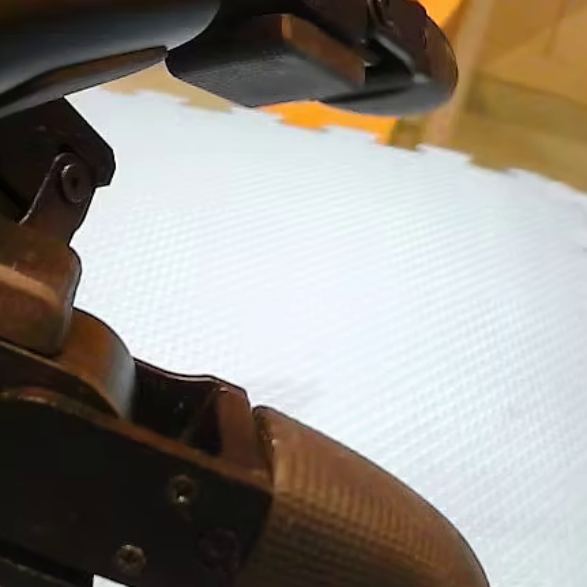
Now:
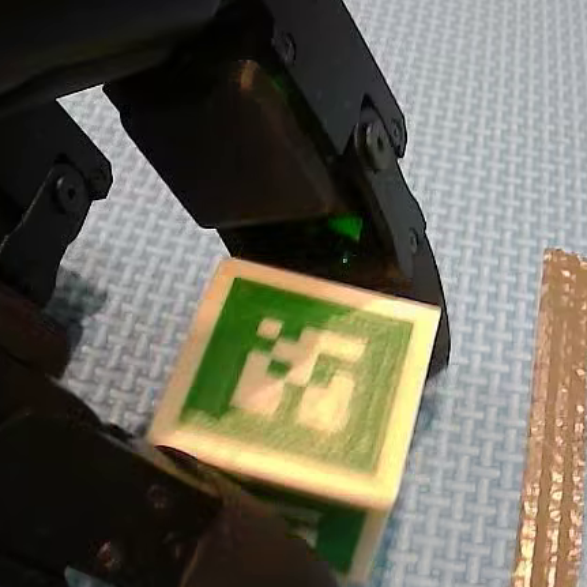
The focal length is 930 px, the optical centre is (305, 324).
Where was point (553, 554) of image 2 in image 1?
out of view
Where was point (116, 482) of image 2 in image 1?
on the gripper
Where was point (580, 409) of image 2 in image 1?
out of view
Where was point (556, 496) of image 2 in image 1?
out of view
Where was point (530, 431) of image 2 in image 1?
out of view
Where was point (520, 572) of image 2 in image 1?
out of view
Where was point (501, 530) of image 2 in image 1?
out of view
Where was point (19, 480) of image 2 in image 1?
on the gripper
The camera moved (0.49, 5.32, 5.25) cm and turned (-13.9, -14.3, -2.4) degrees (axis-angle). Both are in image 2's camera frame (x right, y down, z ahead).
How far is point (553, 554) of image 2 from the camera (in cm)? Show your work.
Same point in image 1: out of view, so can't triangulate
Estimated depth ≈ 14.5 cm
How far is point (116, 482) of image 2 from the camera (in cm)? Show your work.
Same point in image 1: it moves with the camera, so can't triangulate
Estimated depth ≈ 8.5 cm
